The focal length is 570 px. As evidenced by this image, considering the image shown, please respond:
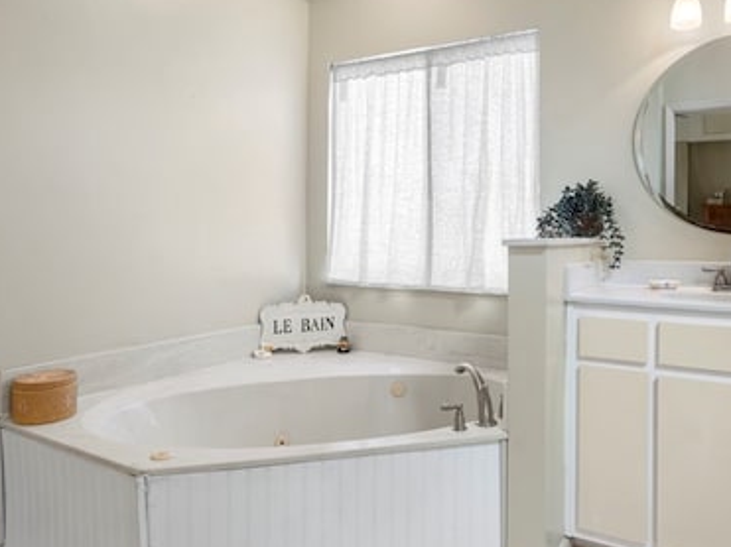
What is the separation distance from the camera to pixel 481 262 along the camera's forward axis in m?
2.71

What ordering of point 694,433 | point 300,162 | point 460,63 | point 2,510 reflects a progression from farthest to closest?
point 300,162 → point 460,63 → point 2,510 → point 694,433

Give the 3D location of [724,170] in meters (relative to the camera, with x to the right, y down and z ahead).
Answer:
(1.45, -0.42, 2.10)

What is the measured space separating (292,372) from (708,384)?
175 cm

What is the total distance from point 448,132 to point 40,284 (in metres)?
1.84

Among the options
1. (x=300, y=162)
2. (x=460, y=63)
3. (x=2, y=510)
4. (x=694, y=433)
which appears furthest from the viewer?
(x=300, y=162)

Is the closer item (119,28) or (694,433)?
(694,433)

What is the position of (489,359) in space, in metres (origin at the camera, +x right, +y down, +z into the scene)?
(0.61, 0.41, 2.72)

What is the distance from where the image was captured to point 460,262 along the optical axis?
280 centimetres

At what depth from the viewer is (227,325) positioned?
9.64ft

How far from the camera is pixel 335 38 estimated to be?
3107 millimetres

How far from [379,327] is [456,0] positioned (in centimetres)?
172

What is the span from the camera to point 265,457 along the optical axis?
5.84 feet

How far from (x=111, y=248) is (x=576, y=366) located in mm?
1893

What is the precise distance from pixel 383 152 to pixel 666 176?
1.41m

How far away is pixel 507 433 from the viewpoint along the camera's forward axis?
6.21 ft

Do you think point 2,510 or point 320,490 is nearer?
point 320,490

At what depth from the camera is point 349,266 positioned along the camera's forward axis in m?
3.15

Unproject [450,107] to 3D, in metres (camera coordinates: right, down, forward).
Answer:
(0.43, -0.84, 2.76)

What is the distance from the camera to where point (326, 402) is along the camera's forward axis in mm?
2687

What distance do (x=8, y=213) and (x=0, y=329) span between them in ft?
1.34

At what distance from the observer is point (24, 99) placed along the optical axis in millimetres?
2152

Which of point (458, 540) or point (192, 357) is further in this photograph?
point (192, 357)
